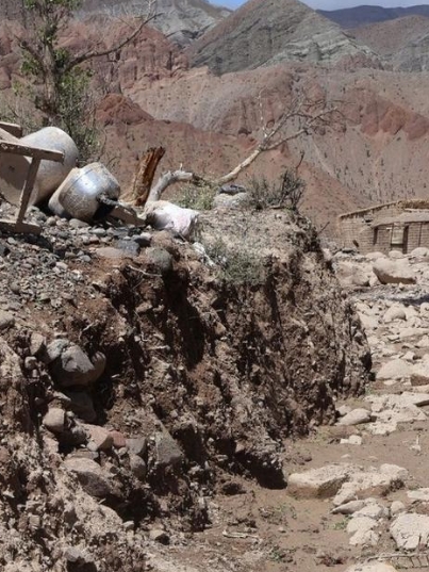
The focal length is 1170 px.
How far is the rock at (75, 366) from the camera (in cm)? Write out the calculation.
Edges: (46, 360), (105, 360)
Physical size ≈ 27.8 cm
Size in pixels = 105 - 46 = 59 px
Depth = focal length · physical size / size in pixels = 1170 · 27.8 / 59 = 551.3 cm
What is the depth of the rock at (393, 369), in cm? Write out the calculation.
Edges: (376, 373), (411, 371)
Physical size ≈ 30.1 cm
Size in pixels = √((411 - 376)² + (373 - 371)²) = 35 px
Depth = focal length · physical size / size in pixels = 1170 · 30.1 / 35 = 1006.2 cm
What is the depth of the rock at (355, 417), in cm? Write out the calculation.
Edges: (338, 420), (371, 413)
Physical size ≈ 24.6 cm
Size in pixels = √((371 - 338)² + (420 - 413)²) = 34 px
Depth = focal length · physical size / size in pixels = 1170 · 24.6 / 34 = 846.5 cm
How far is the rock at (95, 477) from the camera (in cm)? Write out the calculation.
Edges: (69, 456), (109, 497)
Physical size ≈ 24.7 cm
Size in pixels = √((109 - 69)² + (497 - 456)²) = 57 px
Depth = focal length · physical size / size in pixels = 1170 · 24.7 / 57 = 507.0 cm
